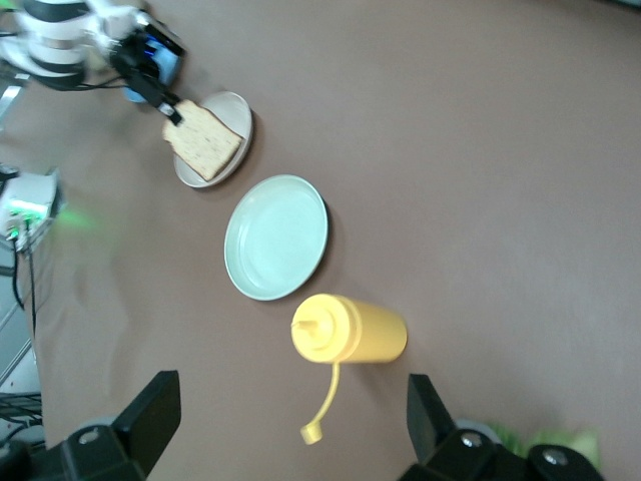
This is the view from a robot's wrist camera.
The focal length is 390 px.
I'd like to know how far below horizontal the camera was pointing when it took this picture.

About 54°

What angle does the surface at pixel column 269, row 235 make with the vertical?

About 88°

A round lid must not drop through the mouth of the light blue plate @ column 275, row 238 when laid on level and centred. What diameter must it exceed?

About 19 centimetres

